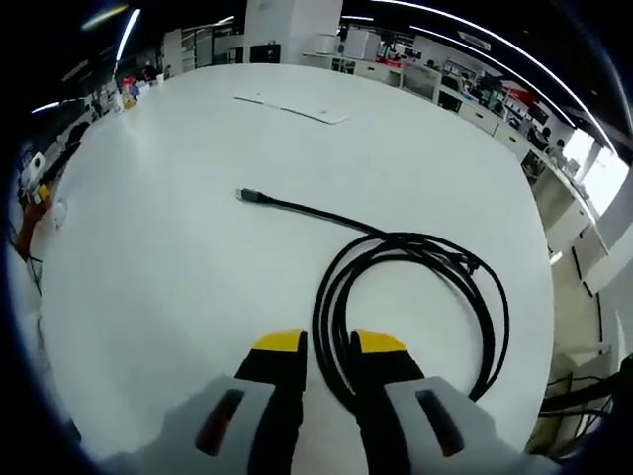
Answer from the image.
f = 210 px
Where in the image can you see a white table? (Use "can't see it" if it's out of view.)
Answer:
(178, 247)
